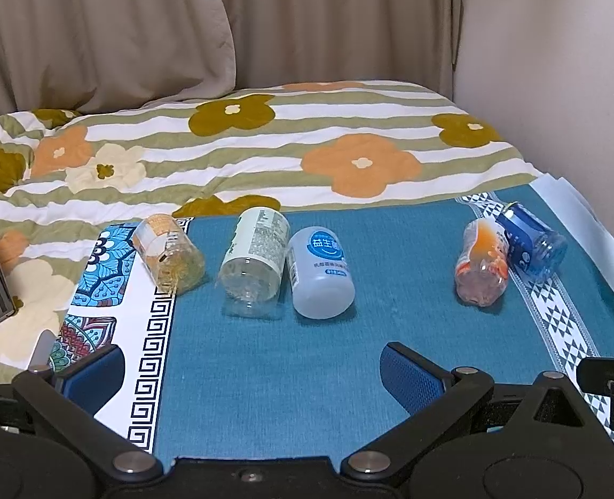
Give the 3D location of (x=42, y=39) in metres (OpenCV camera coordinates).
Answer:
(-0.991, -0.837, 1.138)

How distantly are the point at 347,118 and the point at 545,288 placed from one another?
81.7cm

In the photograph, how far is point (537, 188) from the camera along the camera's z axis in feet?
1.829

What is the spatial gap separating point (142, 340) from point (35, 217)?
73.5cm

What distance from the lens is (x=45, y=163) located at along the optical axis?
105.8cm

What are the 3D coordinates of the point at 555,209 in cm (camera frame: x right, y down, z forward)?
(37.8, -6.1, 51.6)

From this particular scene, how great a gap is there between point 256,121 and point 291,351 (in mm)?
871

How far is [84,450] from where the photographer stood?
57 millimetres

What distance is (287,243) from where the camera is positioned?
16.18 inches

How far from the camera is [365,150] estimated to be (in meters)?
0.978

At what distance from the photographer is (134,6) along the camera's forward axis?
1123 millimetres

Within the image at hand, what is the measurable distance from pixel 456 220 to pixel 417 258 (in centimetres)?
9.9

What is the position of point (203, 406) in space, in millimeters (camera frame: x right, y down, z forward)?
(-86, 135, 316)

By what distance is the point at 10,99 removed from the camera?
1246mm

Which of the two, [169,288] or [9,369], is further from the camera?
[9,369]

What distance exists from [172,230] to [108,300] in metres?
0.108

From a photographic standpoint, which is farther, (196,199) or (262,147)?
(262,147)

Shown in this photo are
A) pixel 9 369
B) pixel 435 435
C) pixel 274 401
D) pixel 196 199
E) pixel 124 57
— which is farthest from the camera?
pixel 124 57

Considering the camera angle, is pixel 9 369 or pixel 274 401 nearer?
pixel 274 401

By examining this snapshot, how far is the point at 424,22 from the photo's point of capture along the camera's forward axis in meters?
1.275

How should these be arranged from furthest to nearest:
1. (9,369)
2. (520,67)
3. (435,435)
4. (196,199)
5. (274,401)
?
(520,67) > (196,199) > (9,369) > (274,401) > (435,435)

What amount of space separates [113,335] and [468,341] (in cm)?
35.7

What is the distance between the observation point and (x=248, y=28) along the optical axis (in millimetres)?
1283
